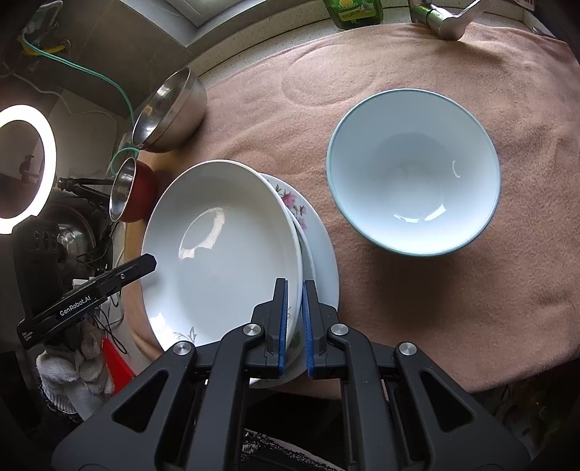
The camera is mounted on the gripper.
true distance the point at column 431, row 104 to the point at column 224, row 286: 0.21 meters
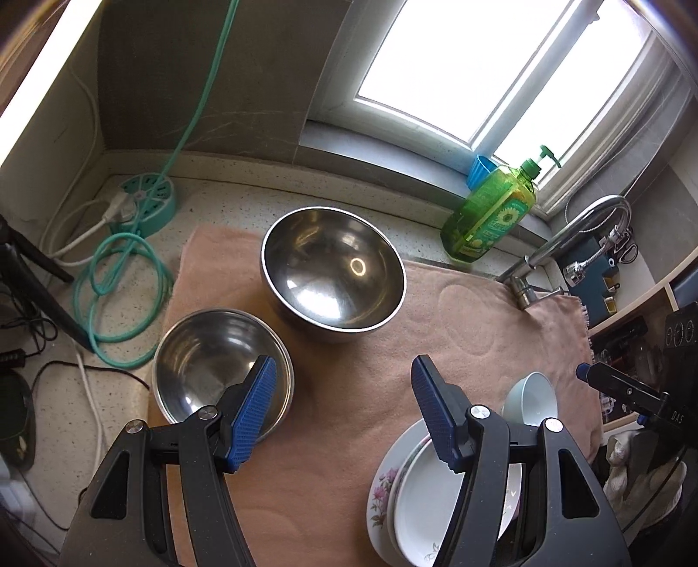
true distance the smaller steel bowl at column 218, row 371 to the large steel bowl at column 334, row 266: 0.16 meters
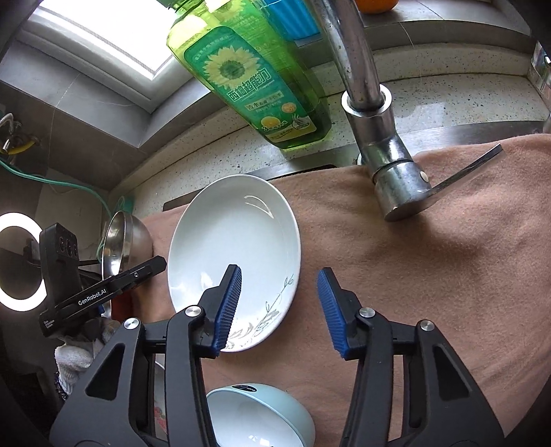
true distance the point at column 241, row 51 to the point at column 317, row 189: 0.14 meters
